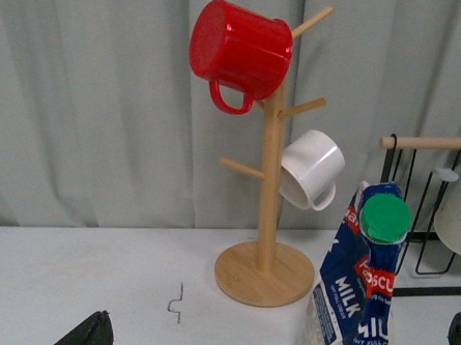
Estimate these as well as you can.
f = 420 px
Is the closest approach of the TCP's axis to the green cap within 0.05 m?
Answer:
No
Along the approach direction, how far must the gripper still advance to reach the green cap? Round it.
Answer:
~0.15 m
Should the hand be moved left or right to match up with the white cup @ [312, 161]?
Answer:
Right
